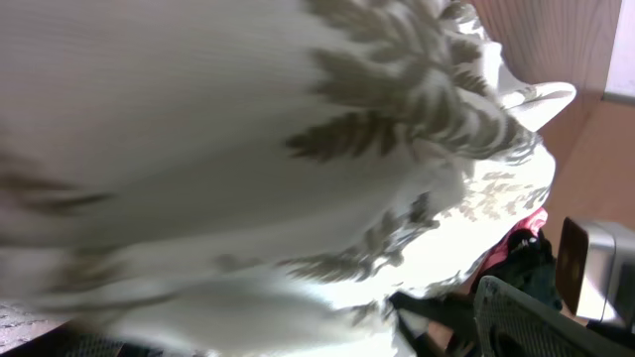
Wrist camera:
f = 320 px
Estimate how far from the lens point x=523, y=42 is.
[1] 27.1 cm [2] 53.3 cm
[1]
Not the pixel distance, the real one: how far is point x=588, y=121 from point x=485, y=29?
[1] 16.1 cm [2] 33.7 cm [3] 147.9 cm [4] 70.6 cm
[4]
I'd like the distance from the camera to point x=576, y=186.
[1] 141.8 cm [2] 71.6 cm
[2]
